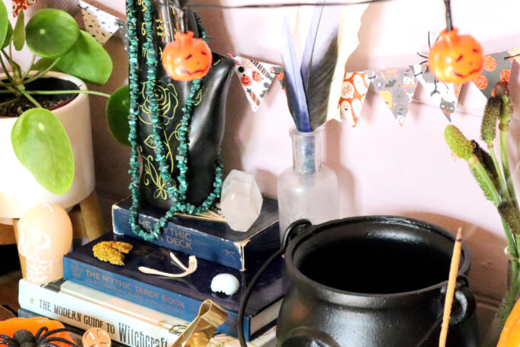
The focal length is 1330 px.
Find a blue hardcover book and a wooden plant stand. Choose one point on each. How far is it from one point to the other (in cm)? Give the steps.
Blue hardcover book: at (181, 287), depth ~ 122.2 cm
Wooden plant stand: at (8, 236), depth ~ 143.0 cm
Gap in the image plane ~ 20.1 cm
Depth gap = 143.0 - 122.2 = 20.8 cm
Total distance = sqrt(gap in the image plane**2 + depth gap**2) = sqrt(20.1**2 + 20.8**2) = 28.9 cm
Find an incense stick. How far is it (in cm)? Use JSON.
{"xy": [446, 320], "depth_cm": 101.0}
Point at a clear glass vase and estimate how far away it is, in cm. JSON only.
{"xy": [502, 314], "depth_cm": 115.5}
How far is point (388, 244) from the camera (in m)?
1.171
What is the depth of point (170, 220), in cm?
128.6
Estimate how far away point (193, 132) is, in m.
1.264
